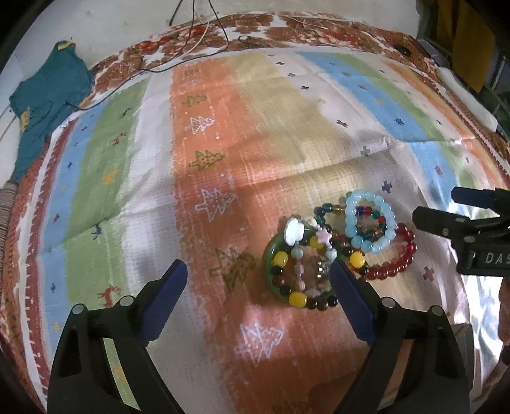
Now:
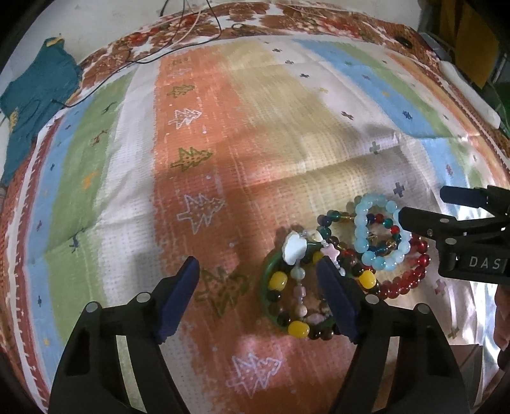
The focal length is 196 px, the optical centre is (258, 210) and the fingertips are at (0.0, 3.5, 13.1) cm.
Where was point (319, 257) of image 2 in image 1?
[315, 239]
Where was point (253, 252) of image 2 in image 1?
[260, 235]
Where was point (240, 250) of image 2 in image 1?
[249, 234]
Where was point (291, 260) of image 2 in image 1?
[291, 241]
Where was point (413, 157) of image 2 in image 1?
[401, 158]
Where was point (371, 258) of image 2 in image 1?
[359, 242]
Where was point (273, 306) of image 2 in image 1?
[276, 278]
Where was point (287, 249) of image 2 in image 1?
[287, 232]
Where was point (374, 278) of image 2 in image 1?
[362, 259]
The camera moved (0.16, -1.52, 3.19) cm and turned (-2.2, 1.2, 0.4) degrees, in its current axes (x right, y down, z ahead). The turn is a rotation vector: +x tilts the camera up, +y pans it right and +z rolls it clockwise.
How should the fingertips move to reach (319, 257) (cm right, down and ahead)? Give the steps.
In image 1: (315, 239)
Lens distortion: small
Corrected for the turn = (315, 239) rotated by (2.2, -1.2, -0.4) degrees = (310, 231)
Disparity in y = 231 - 257 = -26 px
Pixels from centre = 231 - 210 = 21 px
Depth = (focal length × move down - pixels from centre × move ahead) / disparity = (196 × (-1.52) - 21 × 3.19) / (-26) = (-297.92 - 66.99) / (-26) = -364.91 / (-26) = 14.0 cm
Right of the camera ≈ 4.6 cm
Down from the camera ≈ 3.6 cm
From the fingertips = (right, down, depth) - fingertips = (4.6, 3.6, 14.0) - (0.0, 3.5, 13.1) = (4.6, 0.1, 0.9) cm
Between the fingers? maybe
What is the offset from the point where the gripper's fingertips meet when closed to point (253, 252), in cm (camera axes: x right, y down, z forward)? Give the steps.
In image 1: (260, 235)
Lens distortion: small
Corrected for the turn = (260, 235) rotated by (2.2, -1.2, -0.4) degrees = (256, 227)
Disparity in y = 227 - 252 = -25 px
Pixels from centre = 227 - 210 = 17 px
Depth = (focal length × move down - pixels from centre × move ahead) / disparity = (196 × (-1.52) - 17 × 3.19) / (-25) = (-297.92 - 54.23) / (-25) = -352.15 / (-25) = 14.1 cm
Right of the camera = (x - centre x) × depth / focal length = (253 - 258) × 14.1 / 196 = -0.4 cm
Down from the camera = (y - centre y) × depth / focal length = (252 - 210) × 14.1 / 196 = 3.0 cm
From the fingertips = (right, down, depth) - fingertips = (-0.4, 3.0, 14.1) - (0.0, 3.5, 13.1) = (-0.4, -0.5, 1.0) cm
Between the fingers? maybe
